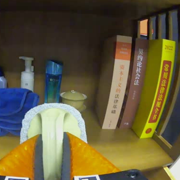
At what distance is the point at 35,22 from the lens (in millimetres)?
456

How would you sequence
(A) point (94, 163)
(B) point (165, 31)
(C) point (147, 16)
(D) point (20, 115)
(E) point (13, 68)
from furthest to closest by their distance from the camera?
1. (E) point (13, 68)
2. (C) point (147, 16)
3. (B) point (165, 31)
4. (D) point (20, 115)
5. (A) point (94, 163)

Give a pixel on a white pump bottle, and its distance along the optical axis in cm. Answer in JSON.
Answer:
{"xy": [26, 74], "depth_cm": 46.4}

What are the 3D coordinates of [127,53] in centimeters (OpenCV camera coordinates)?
(9.6, -9.9, 36.8)

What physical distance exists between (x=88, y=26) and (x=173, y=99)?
0.373m

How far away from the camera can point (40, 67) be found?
0.502 meters

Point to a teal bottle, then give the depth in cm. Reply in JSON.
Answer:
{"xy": [53, 81], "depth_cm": 46.5}

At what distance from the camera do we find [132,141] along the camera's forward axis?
36.5cm

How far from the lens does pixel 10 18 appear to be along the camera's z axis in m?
0.431

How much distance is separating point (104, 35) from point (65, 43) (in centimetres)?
14.0

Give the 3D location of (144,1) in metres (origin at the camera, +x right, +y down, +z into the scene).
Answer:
(0.152, -0.236, 0.309)

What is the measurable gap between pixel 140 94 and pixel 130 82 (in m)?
0.047

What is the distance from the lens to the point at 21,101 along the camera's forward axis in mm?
344

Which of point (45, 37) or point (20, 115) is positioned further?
point (45, 37)

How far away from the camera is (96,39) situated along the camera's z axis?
0.511 metres

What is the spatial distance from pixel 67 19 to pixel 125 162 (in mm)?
500

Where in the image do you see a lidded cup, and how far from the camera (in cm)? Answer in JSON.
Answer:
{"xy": [74, 99], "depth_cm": 46.3}

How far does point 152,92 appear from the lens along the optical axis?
35.4 cm

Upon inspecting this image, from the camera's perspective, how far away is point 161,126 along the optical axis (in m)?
0.352
